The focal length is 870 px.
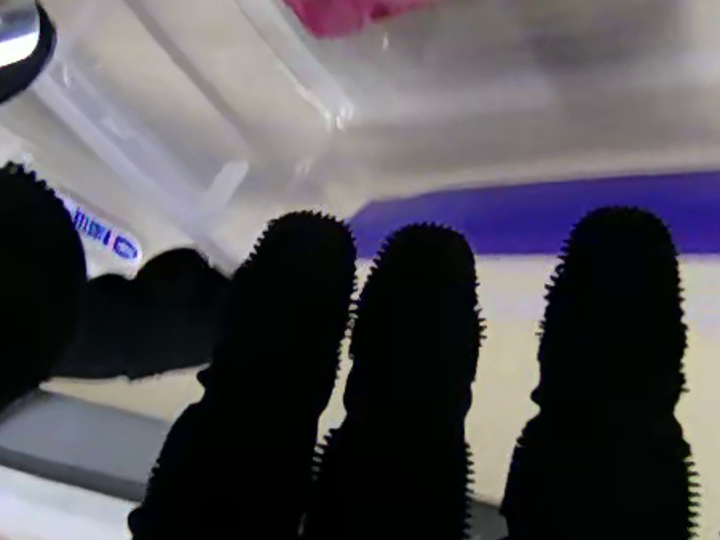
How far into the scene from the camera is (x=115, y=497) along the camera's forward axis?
2.435ft

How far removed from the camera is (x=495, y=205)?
276 mm

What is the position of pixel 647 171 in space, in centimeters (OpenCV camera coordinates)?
(8.1, -2.8, 26.2)

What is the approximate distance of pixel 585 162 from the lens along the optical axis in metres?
0.27

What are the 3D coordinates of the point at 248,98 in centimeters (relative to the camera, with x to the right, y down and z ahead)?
(-4.0, -6.0, 30.2)

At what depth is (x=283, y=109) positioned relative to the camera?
299 millimetres

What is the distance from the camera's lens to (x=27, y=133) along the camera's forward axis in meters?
0.37

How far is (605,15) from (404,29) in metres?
0.06

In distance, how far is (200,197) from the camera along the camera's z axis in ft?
1.18

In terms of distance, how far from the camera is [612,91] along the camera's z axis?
24.3 cm

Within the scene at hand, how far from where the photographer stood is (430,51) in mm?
254

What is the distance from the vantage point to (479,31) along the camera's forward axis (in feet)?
0.79

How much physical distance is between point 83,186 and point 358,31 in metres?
0.18

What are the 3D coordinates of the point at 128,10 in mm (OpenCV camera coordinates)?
(-79, -88, 288)
